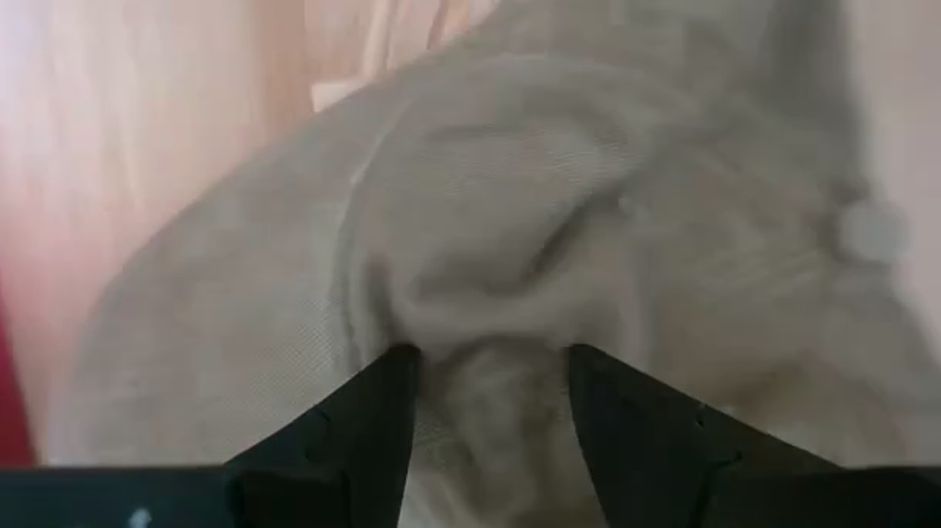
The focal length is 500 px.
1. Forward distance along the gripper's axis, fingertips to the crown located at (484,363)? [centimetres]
1.3 cm.
